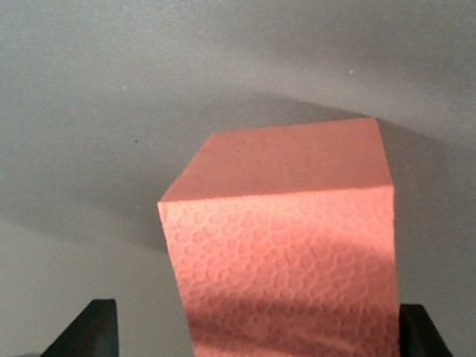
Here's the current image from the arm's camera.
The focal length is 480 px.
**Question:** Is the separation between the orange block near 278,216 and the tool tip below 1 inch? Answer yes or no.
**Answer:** No.

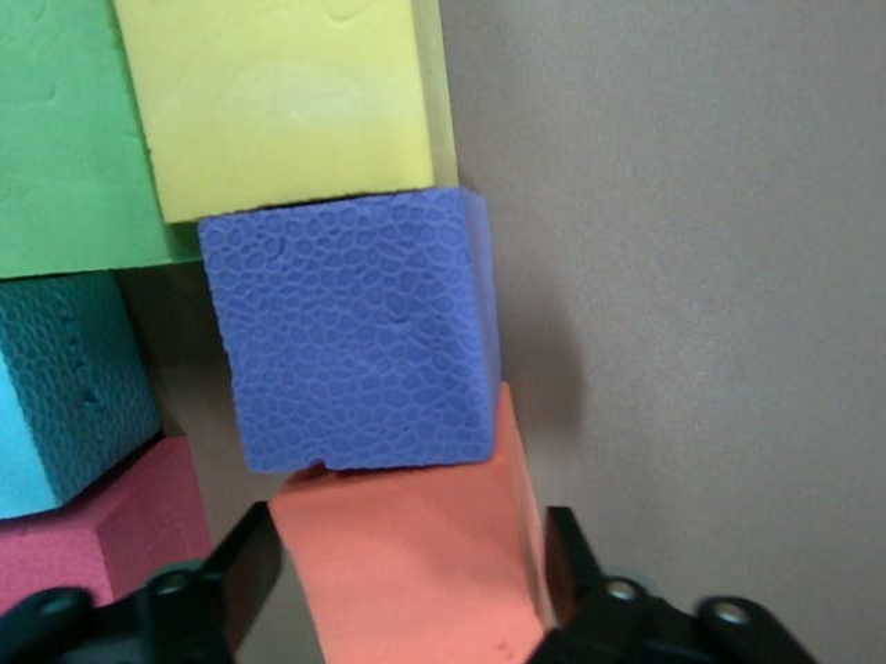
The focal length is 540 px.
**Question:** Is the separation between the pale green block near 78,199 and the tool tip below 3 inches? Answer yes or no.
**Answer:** No.

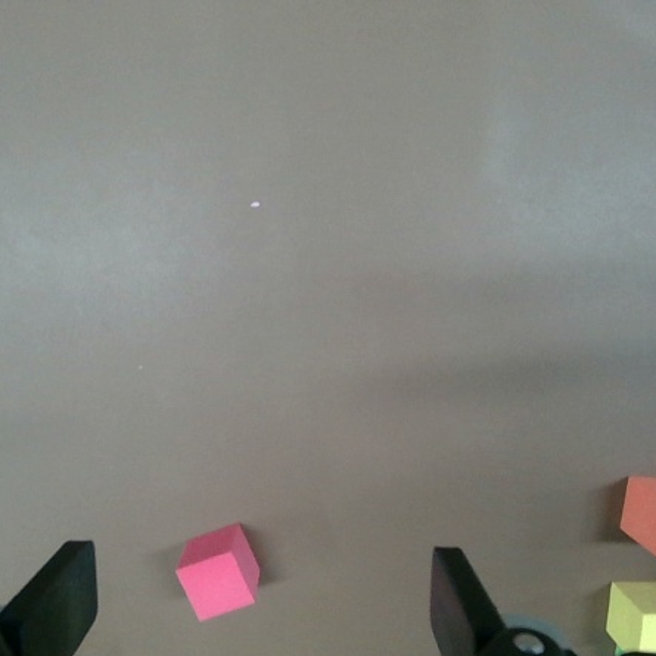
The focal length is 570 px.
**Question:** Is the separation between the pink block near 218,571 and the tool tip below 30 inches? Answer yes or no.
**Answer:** Yes.

